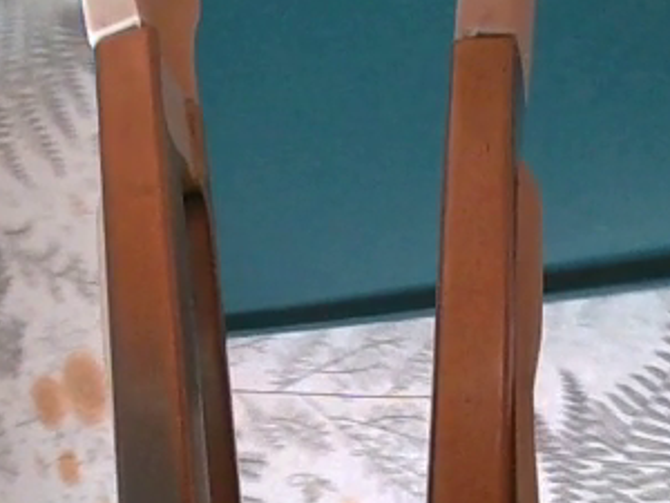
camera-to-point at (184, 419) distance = 8.1 cm.
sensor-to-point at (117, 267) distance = 8.6 cm.
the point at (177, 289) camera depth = 8.4 cm.
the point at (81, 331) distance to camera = 44.5 cm.
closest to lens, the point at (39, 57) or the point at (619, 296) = The point at (619, 296).
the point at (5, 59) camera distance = 46.2 cm.
